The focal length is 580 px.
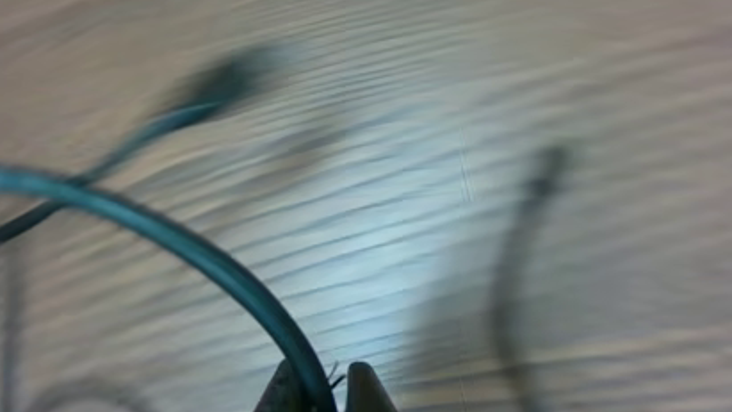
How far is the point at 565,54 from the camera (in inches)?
10.51

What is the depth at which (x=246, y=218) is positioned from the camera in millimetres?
271

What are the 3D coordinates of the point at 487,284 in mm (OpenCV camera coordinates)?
(53, 34, 257)

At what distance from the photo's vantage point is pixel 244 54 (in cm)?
28.3

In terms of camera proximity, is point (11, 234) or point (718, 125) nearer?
point (718, 125)

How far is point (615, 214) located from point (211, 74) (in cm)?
20.0

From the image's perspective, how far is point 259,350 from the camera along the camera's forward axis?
10.33 inches

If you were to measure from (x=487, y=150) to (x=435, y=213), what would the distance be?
37 mm

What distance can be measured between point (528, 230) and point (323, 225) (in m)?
0.091

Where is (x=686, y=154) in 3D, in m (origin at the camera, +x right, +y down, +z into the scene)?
(0.140, -0.023, 0.256)

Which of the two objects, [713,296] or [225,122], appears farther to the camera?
[225,122]

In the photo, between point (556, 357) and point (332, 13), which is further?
point (332, 13)

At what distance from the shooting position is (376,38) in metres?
0.277

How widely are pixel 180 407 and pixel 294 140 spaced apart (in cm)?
13.3

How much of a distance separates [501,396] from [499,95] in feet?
0.435

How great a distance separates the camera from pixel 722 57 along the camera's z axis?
260 millimetres

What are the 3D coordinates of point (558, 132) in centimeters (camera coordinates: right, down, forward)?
(8.6, -3.3, 26.3)

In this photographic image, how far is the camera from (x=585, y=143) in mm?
261

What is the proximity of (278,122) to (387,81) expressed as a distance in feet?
0.182

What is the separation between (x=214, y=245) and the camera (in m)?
0.271

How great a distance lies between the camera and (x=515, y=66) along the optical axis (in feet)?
0.881
